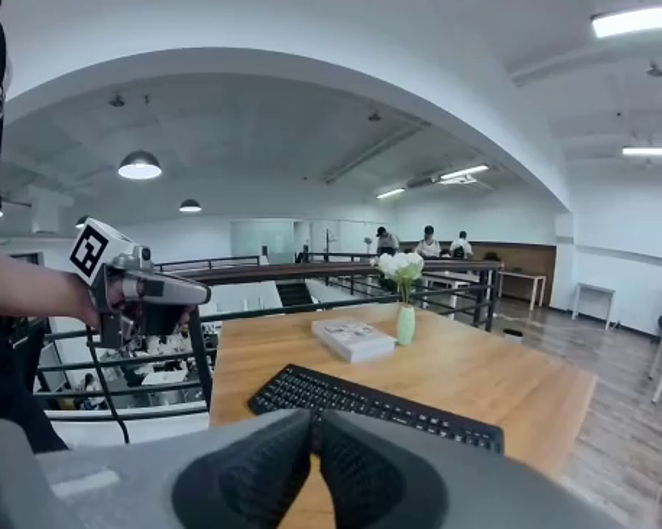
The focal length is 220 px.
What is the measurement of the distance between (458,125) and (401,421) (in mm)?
2220

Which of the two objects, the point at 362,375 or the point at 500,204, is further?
the point at 500,204

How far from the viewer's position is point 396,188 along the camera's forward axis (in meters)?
6.578

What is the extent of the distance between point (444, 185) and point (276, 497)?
725.1 cm

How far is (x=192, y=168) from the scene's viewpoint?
15.665 feet

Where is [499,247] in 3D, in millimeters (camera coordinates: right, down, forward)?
(4273, -558, 4885)

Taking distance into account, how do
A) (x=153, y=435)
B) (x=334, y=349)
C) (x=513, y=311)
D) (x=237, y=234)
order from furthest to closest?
(x=237, y=234), (x=513, y=311), (x=153, y=435), (x=334, y=349)

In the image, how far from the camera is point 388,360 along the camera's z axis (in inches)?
22.39

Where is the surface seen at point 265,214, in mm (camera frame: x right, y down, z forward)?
(-1771, -1393, 5813)

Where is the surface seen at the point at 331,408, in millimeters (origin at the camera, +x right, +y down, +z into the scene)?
(4, 250, 329)

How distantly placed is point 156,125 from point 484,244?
7.566 m

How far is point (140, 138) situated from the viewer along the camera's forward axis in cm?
297.3

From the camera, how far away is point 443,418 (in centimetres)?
28.1

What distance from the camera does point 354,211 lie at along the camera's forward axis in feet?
22.247

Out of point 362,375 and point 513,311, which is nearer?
point 362,375

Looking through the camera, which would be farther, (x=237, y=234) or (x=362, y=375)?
(x=237, y=234)

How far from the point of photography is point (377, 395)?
1.150 ft

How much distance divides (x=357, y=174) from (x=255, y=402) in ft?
21.622

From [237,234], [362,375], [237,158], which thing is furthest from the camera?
[237,234]

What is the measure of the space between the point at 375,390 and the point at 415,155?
5614 millimetres

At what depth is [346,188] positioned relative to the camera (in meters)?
6.784

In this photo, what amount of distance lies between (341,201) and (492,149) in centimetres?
503.5

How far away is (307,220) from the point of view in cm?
627.3
